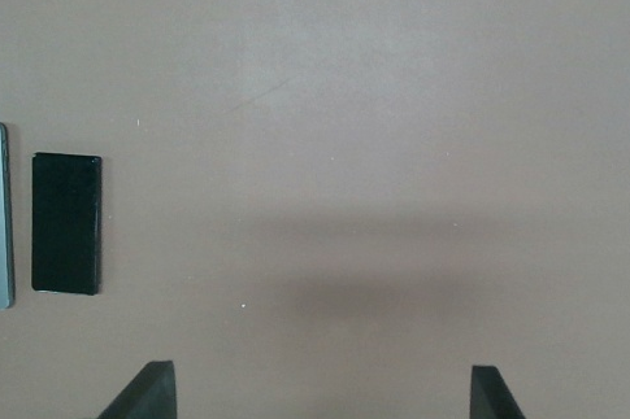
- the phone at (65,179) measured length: 0.16m.
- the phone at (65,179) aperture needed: 0.08m.
